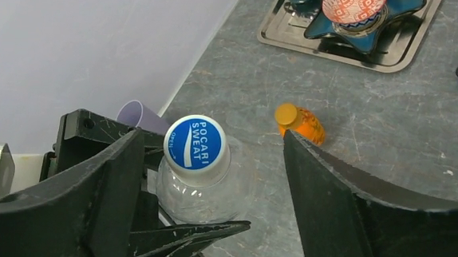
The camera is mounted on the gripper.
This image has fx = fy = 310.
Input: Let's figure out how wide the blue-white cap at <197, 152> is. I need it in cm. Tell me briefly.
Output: 2.8 centimetres
